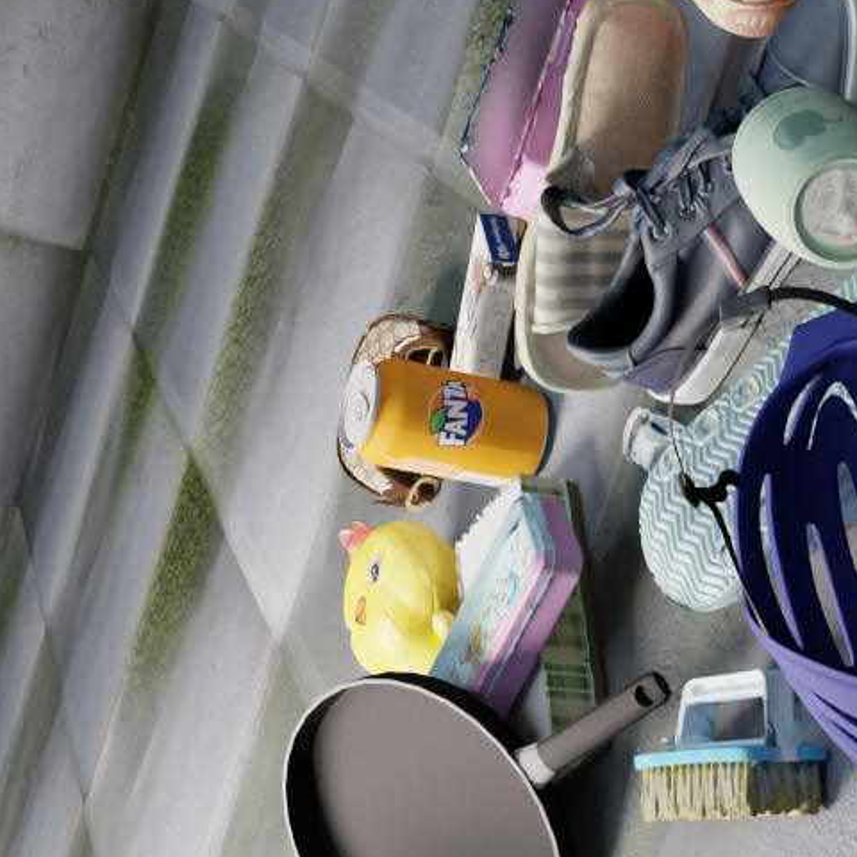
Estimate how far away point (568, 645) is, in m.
1.104
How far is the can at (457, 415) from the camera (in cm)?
121.0
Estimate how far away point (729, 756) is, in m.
0.873
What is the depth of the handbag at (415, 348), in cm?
139.9
